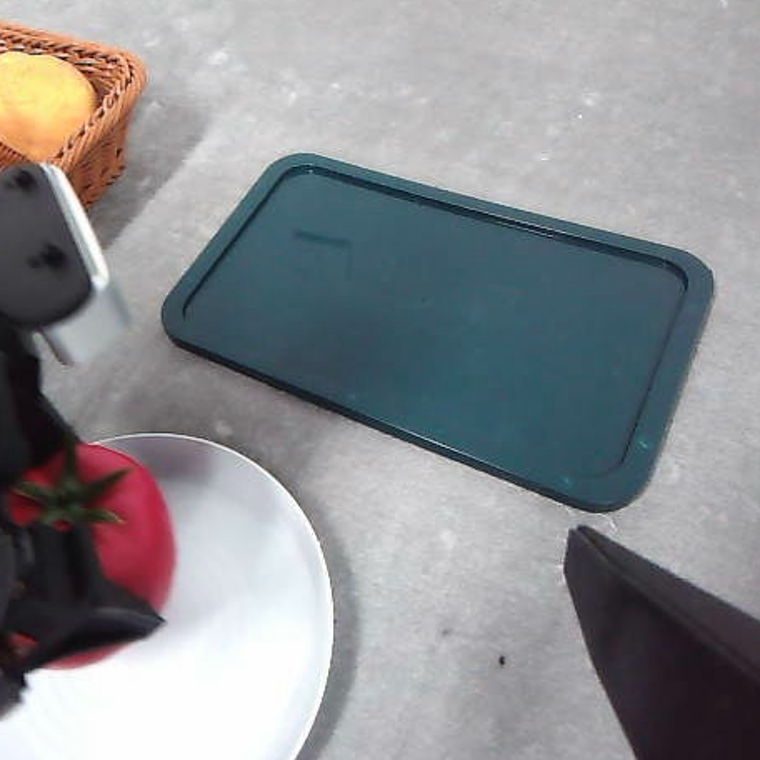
Query: What's the move from fingertips to the plate at pixel (275, 642), per gripper axis?
Result: Left: 0.6 cm, down: 14.9 cm, forward: 15.1 cm.
Query: How far is the tomato at pixel (100, 532) from where the picture was taken?
Result: 25.9 cm.
Query: Estimate the left/right move needed to align the gripper with the tomato at pixel (100, 532).
Result: Left: 6.5 cm.
